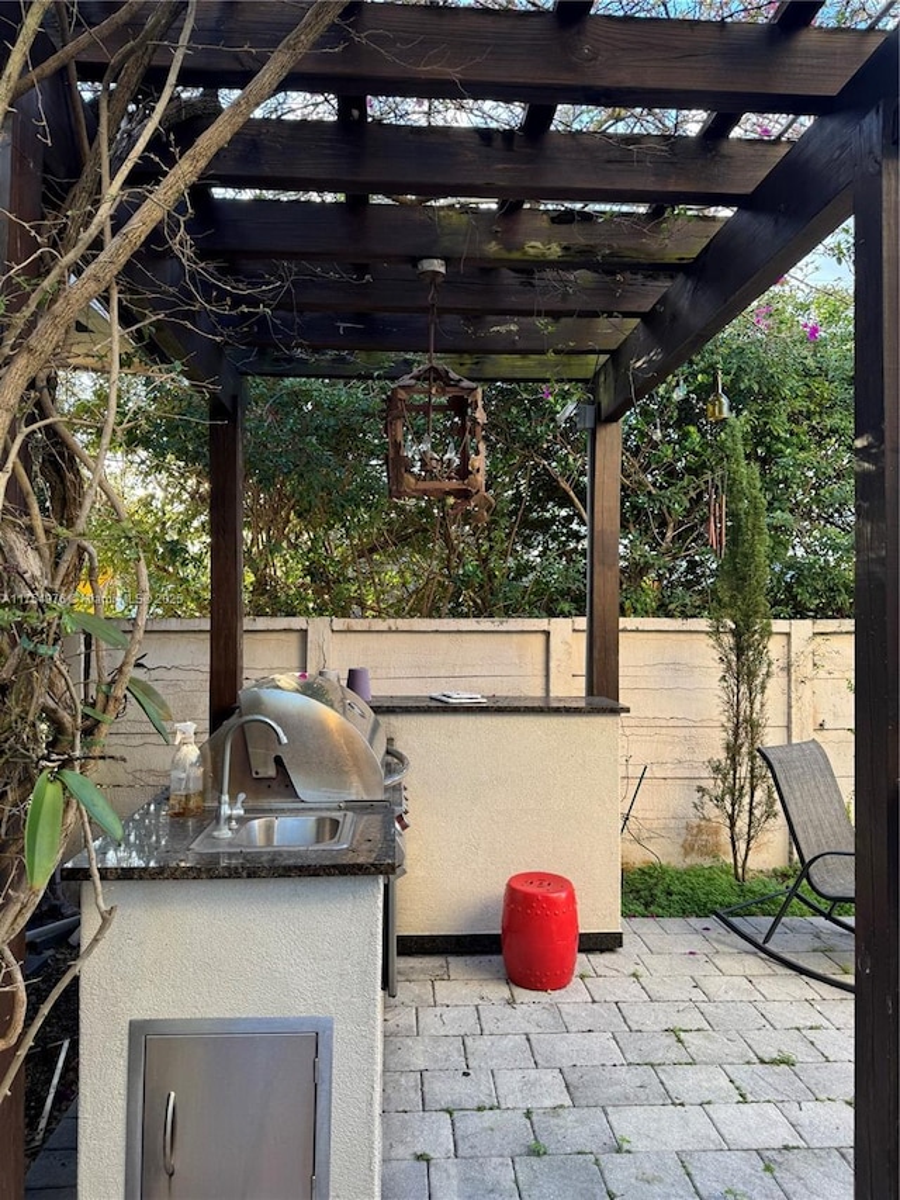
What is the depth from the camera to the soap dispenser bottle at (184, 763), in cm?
228.1
